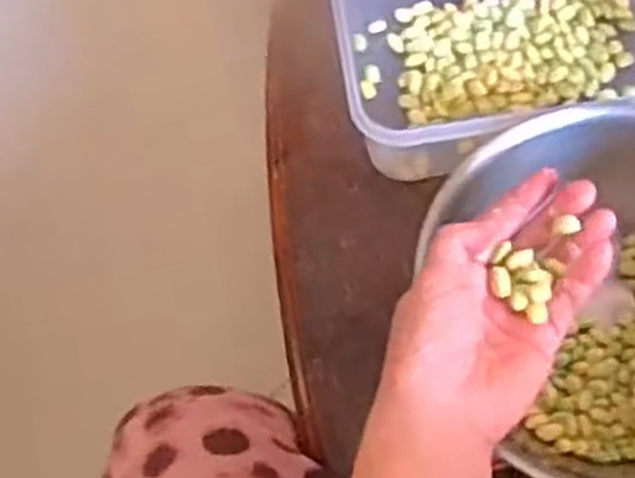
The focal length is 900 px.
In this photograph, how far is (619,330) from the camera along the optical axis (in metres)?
0.51

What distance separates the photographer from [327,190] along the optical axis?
577 mm

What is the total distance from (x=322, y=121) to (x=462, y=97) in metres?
0.09

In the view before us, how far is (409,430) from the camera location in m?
0.36

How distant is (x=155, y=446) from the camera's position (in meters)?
0.49

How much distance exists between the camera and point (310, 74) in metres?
0.60

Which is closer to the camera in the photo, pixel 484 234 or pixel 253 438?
pixel 484 234

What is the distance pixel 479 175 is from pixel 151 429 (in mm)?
226

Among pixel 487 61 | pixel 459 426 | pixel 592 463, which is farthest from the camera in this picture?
pixel 487 61

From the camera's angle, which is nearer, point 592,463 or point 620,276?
point 592,463

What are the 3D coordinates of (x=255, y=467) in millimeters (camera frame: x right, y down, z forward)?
(-31, 117, 471)

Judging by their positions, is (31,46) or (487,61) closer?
(487,61)

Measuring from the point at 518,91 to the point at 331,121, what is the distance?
124mm

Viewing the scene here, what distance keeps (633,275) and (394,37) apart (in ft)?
0.73

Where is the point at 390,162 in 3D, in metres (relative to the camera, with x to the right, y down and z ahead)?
(0.046, -0.048, 0.566)

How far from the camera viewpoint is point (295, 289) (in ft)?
1.80

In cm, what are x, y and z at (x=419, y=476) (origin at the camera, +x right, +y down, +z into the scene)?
(4.0, 9.2, 35.3)

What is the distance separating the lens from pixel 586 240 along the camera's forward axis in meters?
0.41

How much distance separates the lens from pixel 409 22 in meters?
0.61

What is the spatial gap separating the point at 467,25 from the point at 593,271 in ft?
0.81

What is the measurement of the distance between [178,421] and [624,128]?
0.964 ft

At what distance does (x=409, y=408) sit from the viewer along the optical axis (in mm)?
365

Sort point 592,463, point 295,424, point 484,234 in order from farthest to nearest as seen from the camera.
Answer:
point 295,424 > point 592,463 > point 484,234
